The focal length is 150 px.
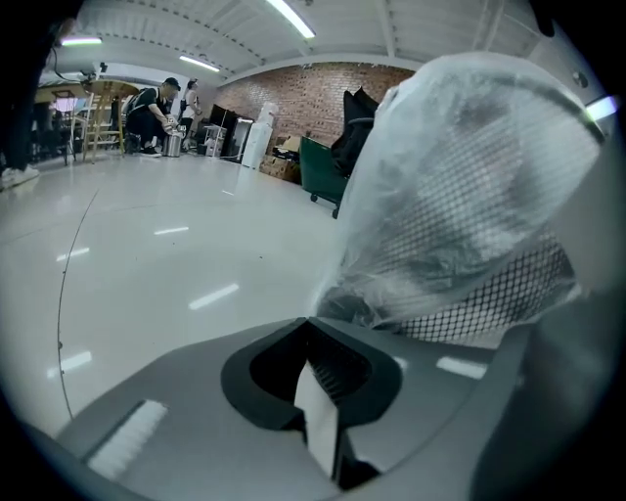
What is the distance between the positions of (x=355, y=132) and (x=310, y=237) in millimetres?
772

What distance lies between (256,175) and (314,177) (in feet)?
2.28

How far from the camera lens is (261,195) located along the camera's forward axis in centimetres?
79.9

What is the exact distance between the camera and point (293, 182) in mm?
2283

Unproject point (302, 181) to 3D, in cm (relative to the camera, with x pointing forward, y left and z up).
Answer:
(179.4, 8.1, 86.2)

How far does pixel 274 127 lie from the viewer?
2.38 m

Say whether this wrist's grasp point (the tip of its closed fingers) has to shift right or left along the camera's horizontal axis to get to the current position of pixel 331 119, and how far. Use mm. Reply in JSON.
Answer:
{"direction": "right", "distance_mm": 338}

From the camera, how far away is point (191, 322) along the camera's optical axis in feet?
0.45

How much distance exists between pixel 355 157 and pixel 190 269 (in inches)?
40.08

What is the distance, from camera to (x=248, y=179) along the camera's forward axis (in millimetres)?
1190

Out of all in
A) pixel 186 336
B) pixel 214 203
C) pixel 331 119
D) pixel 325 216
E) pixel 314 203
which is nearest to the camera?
pixel 186 336

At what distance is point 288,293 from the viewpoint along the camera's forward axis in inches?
9.53

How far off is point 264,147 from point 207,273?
9.625 feet

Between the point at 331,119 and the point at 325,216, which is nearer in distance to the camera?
the point at 325,216

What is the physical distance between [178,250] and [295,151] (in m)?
2.24

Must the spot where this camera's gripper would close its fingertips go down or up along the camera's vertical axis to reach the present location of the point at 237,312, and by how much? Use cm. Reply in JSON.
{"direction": "down", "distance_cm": 3.1}

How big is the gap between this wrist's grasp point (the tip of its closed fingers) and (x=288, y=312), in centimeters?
11.2

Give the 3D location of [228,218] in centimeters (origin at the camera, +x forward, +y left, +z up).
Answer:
(40.1, 23.7, 8.9)

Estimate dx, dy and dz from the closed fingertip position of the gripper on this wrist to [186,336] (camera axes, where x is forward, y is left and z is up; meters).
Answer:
(0.013, 0.145, -0.044)

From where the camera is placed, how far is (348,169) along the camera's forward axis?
1011mm

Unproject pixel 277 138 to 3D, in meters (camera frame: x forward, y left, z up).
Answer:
(2.045, 0.512, 1.788)

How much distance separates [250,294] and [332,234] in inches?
18.15

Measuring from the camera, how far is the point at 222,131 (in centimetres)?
258.6

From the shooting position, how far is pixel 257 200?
0.68 metres

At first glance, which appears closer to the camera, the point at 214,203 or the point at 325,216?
the point at 214,203

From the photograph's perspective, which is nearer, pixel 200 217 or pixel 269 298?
pixel 269 298

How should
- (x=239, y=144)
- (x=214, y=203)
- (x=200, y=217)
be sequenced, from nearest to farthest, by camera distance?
(x=200, y=217) → (x=214, y=203) → (x=239, y=144)
